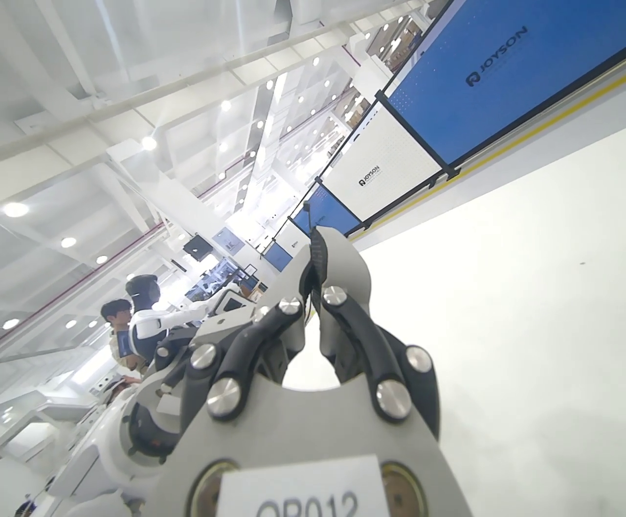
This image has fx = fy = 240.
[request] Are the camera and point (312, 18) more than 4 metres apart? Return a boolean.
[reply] True
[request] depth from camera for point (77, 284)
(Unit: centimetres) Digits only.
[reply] 582.6
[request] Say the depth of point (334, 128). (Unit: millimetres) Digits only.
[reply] 8504
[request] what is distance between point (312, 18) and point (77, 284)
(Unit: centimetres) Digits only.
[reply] 1035.1
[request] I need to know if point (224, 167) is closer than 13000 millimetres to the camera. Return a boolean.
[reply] True
